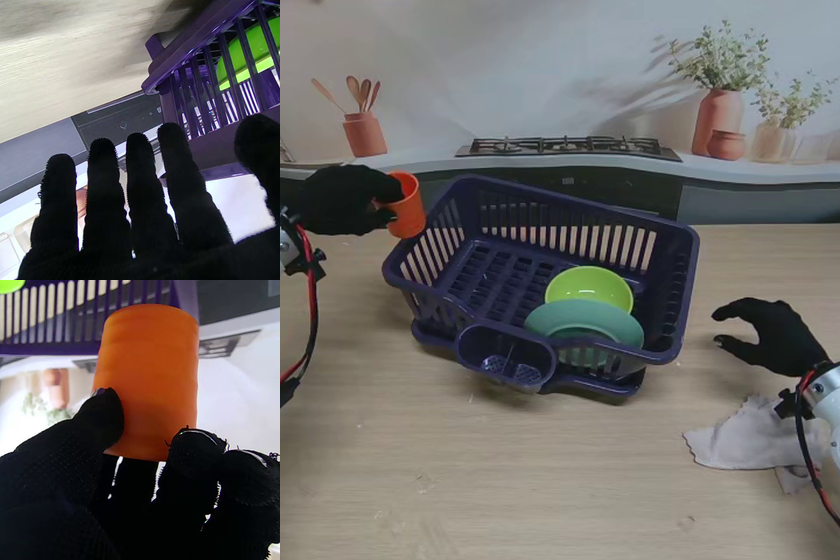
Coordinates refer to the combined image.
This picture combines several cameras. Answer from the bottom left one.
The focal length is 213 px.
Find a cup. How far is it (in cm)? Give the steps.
Location: (148, 373)
Opposite edges: (143, 459), (147, 303)
Size in pixels = sqrt((147 - 143)**2 + (459 - 303)**2) = 156 px
True size ~ 8.9 cm
Distance = focal length * true size / size in pixels = 213 * 8.9 / 156 = 12.2 cm
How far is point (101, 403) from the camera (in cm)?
10.7
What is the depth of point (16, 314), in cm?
40.9
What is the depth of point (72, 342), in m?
0.368
